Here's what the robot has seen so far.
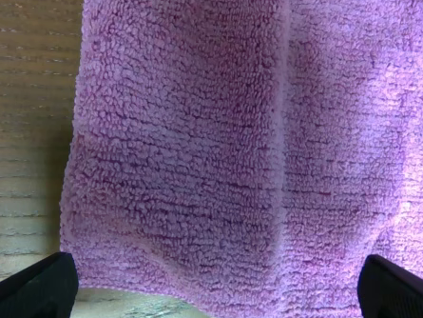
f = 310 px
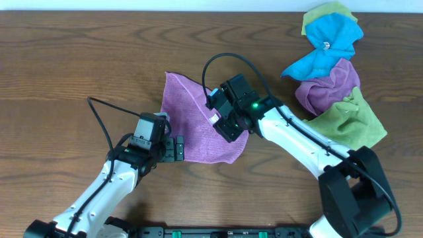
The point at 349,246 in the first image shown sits 14.2 cm from the camera.
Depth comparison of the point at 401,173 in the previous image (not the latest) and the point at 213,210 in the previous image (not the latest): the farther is the point at 401,173 in the previous image (not the latest).
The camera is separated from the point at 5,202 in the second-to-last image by 11.4 cm.
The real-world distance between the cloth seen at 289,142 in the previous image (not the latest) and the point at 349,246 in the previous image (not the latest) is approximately 5.7 cm.
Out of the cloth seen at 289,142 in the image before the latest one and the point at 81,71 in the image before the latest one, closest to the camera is the point at 81,71 in the image before the latest one.
